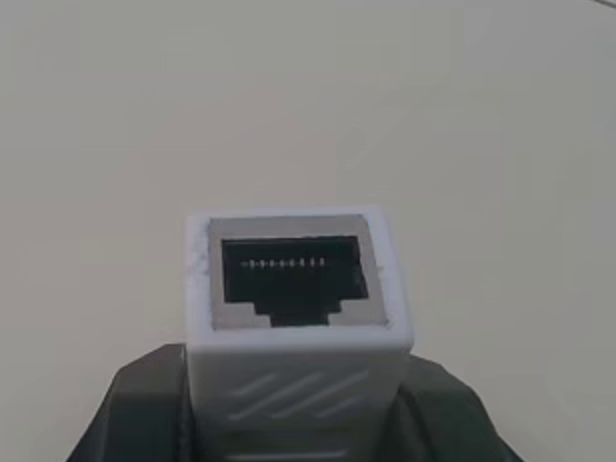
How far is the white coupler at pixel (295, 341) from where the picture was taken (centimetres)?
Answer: 7.2
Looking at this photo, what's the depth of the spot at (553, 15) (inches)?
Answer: 6.7
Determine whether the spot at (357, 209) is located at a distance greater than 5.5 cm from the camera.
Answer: Yes.
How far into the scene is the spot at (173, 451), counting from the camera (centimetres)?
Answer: 6.7
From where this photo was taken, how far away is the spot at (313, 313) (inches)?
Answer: 2.9
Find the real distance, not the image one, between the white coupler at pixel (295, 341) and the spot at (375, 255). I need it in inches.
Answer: 0.5
